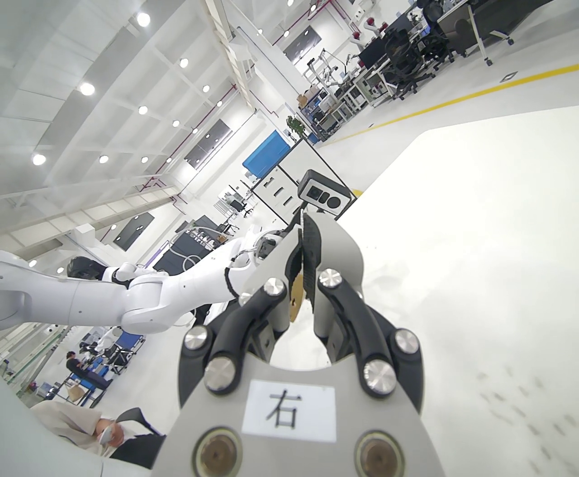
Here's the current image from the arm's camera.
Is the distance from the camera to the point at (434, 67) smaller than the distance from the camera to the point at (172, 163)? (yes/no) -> Yes.
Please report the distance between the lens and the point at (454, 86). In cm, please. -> Around 247 cm.
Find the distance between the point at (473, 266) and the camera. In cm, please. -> Around 24 cm.
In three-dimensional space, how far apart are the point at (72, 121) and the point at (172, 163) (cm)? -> Around 300 cm.
